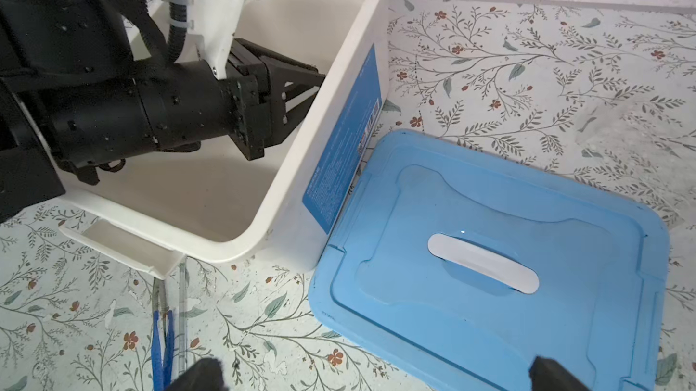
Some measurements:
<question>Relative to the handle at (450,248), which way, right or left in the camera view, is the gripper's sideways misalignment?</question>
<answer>left</answer>
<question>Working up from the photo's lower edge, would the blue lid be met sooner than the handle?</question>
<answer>yes</answer>
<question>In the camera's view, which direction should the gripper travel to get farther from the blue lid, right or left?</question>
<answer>left</answer>
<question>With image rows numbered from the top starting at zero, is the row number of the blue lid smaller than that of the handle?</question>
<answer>no</answer>
